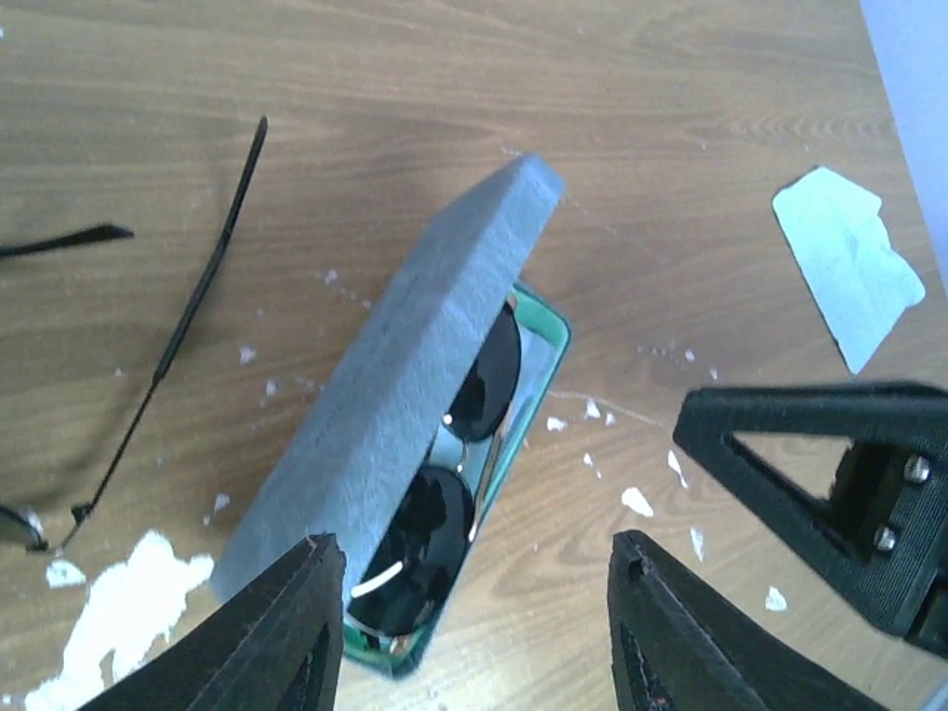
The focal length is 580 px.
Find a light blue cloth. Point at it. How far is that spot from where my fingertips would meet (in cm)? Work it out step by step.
Where the fingertips would meet: at (476, 570), depth ≈ 9.5 cm
Light blue cloth: at (864, 285), depth ≈ 43.3 cm
Ahead = object depth - fingertip depth = 43.3 - 9.5 = 33.8 cm
Right of the fingertips ≈ 29.5 cm
Down from the fingertips ≈ -9.2 cm
Distance = √(ahead² + right² + down²) = √(33.8² + 29.5² + (-9.2)²) = 45.8 cm
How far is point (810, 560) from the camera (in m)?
0.167
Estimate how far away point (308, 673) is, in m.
0.083
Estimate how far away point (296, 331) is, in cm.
22.1
